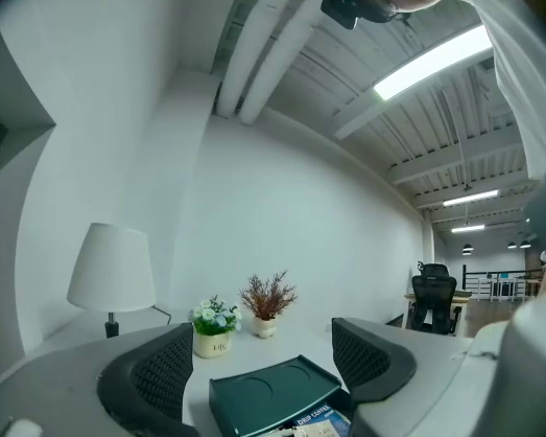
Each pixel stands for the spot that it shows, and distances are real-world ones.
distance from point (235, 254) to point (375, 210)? 2.21m.
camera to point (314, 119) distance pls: 1.77m.
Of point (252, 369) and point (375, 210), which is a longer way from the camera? Point (375, 210).
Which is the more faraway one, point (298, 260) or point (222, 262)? Point (298, 260).
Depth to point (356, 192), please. 2.05m.
